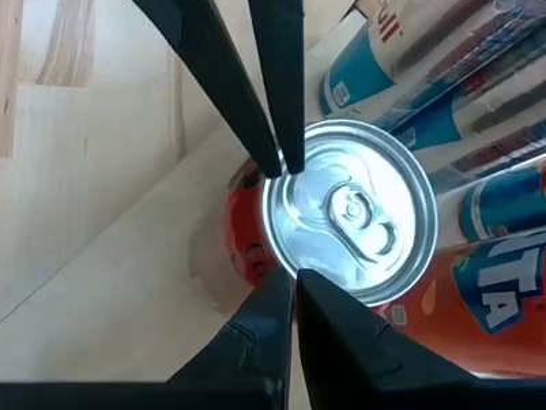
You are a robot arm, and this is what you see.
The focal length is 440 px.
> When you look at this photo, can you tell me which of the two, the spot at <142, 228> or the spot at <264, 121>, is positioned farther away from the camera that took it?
the spot at <142, 228>
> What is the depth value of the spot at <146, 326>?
21.6 centimetres
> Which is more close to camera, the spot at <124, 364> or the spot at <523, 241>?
the spot at <523, 241>
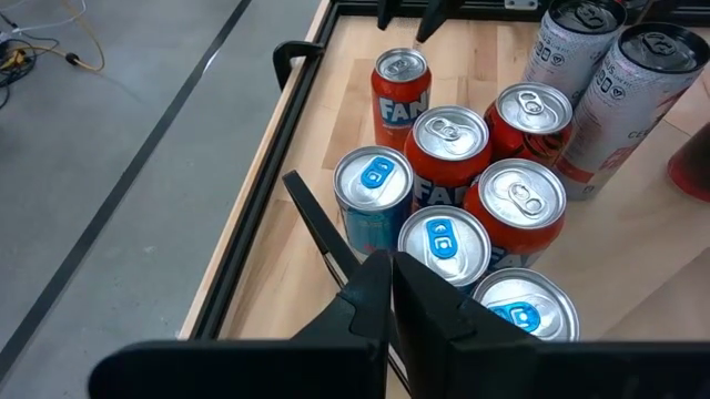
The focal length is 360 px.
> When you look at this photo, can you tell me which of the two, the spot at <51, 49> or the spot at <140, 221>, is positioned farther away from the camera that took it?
the spot at <51, 49>
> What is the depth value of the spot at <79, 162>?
165.5 centimetres
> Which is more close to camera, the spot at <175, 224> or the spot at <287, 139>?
the spot at <287, 139>
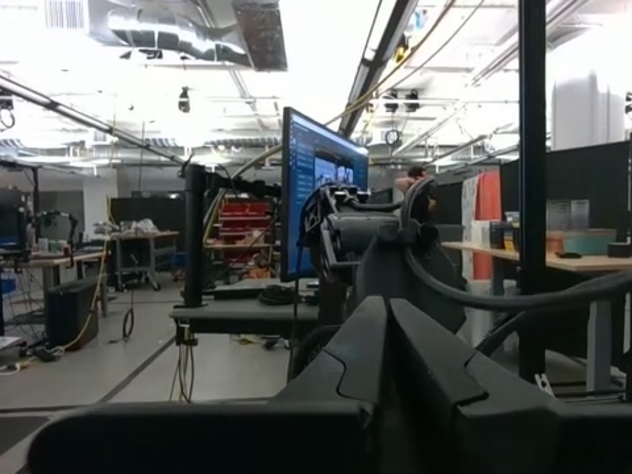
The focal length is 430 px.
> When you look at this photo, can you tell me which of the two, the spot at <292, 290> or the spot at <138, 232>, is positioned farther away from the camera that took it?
the spot at <138, 232>
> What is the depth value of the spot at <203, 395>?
292.5 centimetres
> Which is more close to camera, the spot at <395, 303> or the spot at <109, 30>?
the spot at <395, 303>
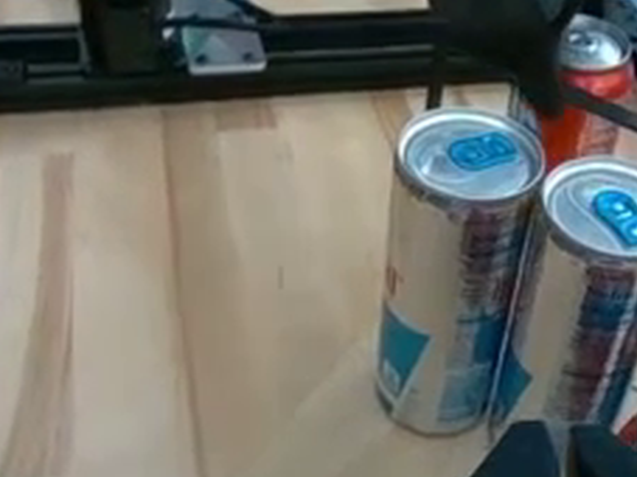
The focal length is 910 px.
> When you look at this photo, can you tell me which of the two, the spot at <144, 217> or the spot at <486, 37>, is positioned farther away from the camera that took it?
the spot at <144, 217>
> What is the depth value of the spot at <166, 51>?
64.7 centimetres
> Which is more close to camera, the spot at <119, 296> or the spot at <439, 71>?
the spot at <119, 296>
